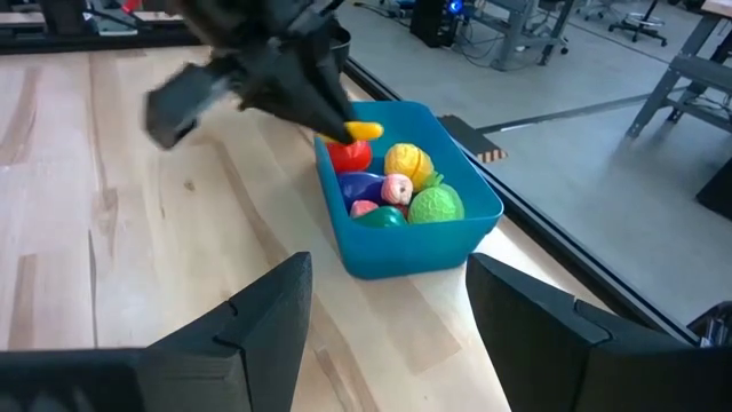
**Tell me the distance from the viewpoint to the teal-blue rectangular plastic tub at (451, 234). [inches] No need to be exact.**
11 in

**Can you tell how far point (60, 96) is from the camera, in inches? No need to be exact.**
17 in

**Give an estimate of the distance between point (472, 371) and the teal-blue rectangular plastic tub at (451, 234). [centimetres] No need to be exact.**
10 cm

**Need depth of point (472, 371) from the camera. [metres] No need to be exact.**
0.25 m

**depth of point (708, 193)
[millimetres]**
1887 mm

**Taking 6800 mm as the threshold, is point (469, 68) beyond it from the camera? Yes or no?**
No

